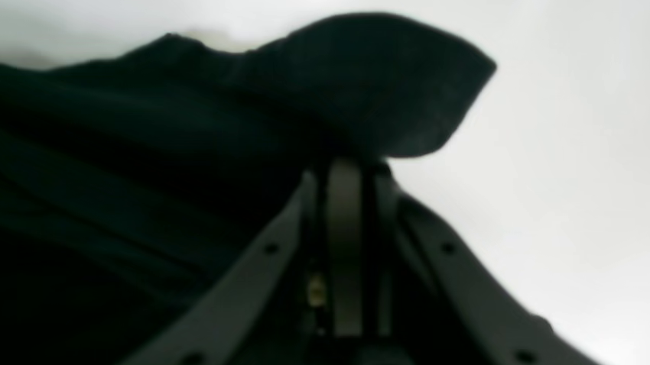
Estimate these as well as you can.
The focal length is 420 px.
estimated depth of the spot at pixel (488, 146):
0.179 m
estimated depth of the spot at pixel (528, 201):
0.174 m
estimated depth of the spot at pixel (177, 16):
0.210 m
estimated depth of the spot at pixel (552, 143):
0.174 m
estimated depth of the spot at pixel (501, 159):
0.178 m
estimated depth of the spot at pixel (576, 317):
0.167 m
